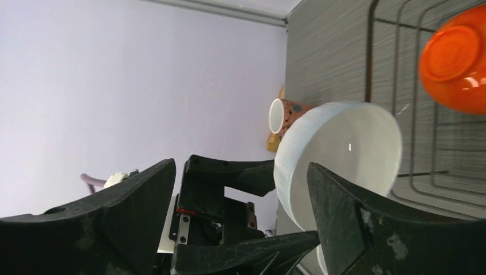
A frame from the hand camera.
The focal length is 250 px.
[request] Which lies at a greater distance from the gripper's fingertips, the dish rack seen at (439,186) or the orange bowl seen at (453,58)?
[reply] the dish rack
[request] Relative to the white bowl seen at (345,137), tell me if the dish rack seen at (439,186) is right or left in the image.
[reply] right
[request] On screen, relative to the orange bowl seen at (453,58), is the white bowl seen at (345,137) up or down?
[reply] down
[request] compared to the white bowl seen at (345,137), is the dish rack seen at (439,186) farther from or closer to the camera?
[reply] farther
